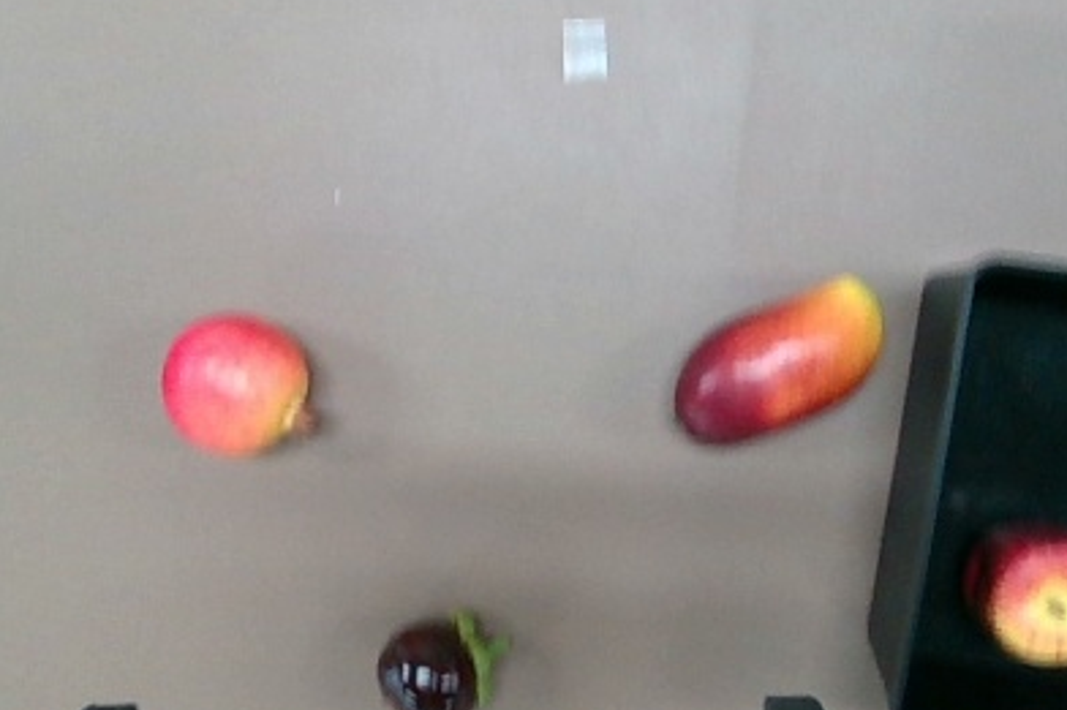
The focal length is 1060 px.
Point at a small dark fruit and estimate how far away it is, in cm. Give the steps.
Pixel: (436, 662)
Edge pixels: (395, 631), (485, 701)
Size in pixels = √((485 - 395)² + (701 - 631)²) = 114 px
Physical size ≈ 6.3 cm
Depth = focal length · physical size / size in pixels = 1060 · 6.3 / 114 = 58.6 cm
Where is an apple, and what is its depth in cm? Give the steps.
Pixel: (1041, 580)
Edge pixels: (1041, 523), (1041, 665)
Size in pixels = 665 - 523 = 142 px
Physical size ≈ 7.4 cm
Depth = focal length · physical size / size in pixels = 1060 · 7.4 / 142 = 55.2 cm
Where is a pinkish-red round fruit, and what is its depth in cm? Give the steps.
Pixel: (235, 382)
Edge pixels: (164, 391), (308, 377)
Size in pixels = √((308 - 164)² + (391 - 377)²) = 145 px
Physical size ≈ 7.5 cm
Depth = focal length · physical size / size in pixels = 1060 · 7.5 / 145 = 54.8 cm
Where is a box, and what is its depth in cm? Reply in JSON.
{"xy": [1065, 395], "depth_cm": 58.3}
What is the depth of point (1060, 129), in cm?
56.8
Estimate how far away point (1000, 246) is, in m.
0.577
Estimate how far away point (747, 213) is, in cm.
58.6
